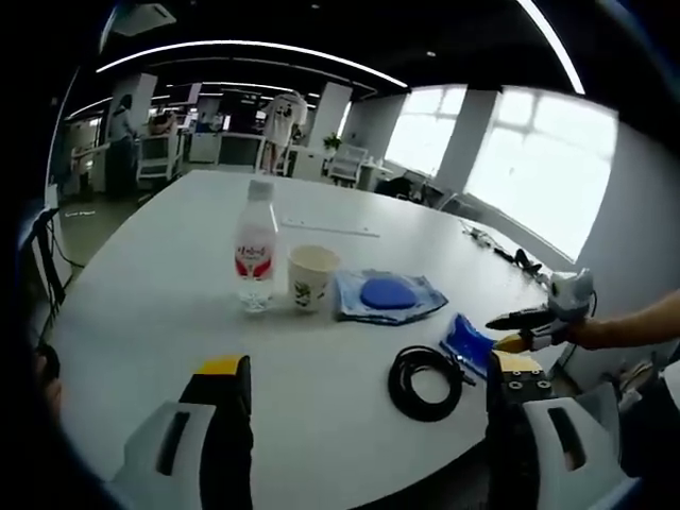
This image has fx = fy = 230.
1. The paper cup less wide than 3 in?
yes
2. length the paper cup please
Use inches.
3.4 in.
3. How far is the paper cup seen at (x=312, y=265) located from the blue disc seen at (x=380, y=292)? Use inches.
Somewhere around 5.9 in.
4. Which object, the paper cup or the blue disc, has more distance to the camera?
The blue disc is deeper.
